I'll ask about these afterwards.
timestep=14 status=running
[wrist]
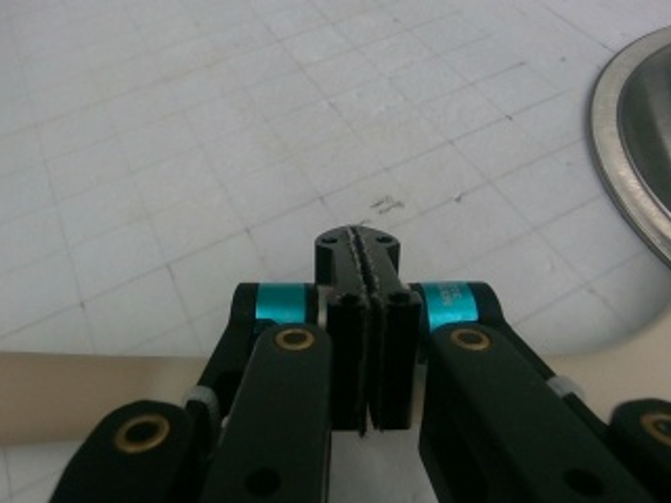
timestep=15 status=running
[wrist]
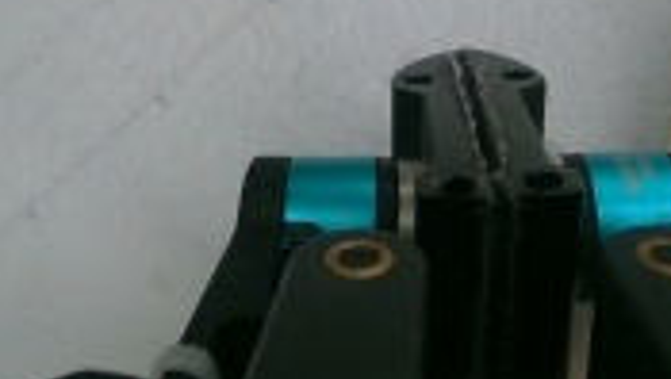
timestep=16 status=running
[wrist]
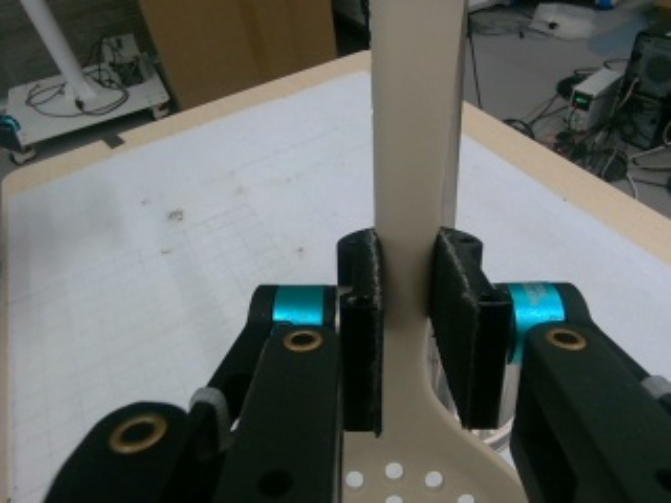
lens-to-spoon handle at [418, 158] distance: 3.7 inches
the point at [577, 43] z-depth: 82.6 inches
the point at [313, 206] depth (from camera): 18.8 inches
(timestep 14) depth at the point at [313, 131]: 6.0 inches
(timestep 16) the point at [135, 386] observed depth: 13.9 inches
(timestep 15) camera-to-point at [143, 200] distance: 4.6 inches
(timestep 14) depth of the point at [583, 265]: 4.9 inches
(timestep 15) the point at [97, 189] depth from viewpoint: 4.6 inches
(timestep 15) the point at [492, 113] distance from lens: 3.2 inches
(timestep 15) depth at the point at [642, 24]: 4.8 inches
